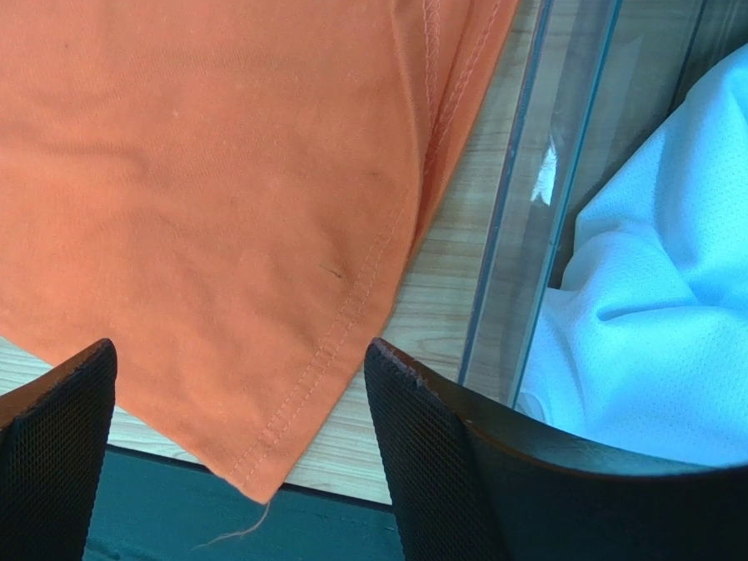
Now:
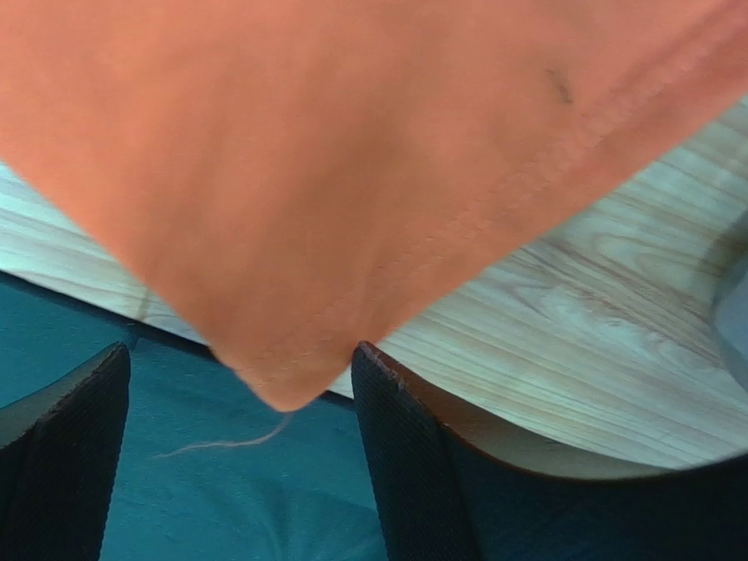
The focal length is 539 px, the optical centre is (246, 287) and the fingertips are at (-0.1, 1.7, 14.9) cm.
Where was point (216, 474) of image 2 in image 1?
out of view
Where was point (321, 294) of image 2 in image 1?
[256, 419]
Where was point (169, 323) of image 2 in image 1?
[184, 456]
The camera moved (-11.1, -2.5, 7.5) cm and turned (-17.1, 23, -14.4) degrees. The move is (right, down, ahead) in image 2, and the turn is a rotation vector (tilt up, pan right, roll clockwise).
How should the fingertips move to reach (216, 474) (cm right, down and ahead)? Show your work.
In image 1: out of view, so can't triangulate
Depth: about 17.5 cm
Right of the camera = (x - centre x) * depth / focal length = (216 - 246) * 17.5 / 539 = -1.0 cm
Down from the camera = (y - centre y) * depth / focal length = (474 - 287) * 17.5 / 539 = 6.1 cm
Offset = (right, down, depth) - fingertips = (-1.0, 6.1, 17.5) - (-0.1, 1.7, 14.9) = (-0.9, 4.4, 2.6) cm
Would the fingertips close on that exact spot? no
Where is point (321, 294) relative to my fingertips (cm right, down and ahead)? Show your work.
In image 1: (256, 419)
Lens distortion: small
Without the rotation = (256, 419) rotated by (17.1, -23, 14.4) degrees = (17, 229)
Shift in x = 17 - 321 = -304 px
Pixels from centre = 17 - 246 = -229 px
Depth = (focal length * move right - pixels from centre * move ahead) / shift = (539 * (-11.1) - (-229) * 7.5) / (-304) = (-5982.9 - (-1717.5)) / (-304) = -4265.4 / (-304) = 14.0 cm
Right of the camera = (x - centre x) * depth / focal length = (321 - 246) * 14.0 / 539 = 1.9 cm
Down from the camera = (y - centre y) * depth / focal length = (294 - 287) * 14.0 / 539 = 0.2 cm
Offset = (right, down, depth) - fingertips = (1.9, 0.2, 14.0) - (-0.1, 1.7, 14.9) = (2.0, -1.5, -0.9) cm
Would the fingertips close on that exact spot? maybe
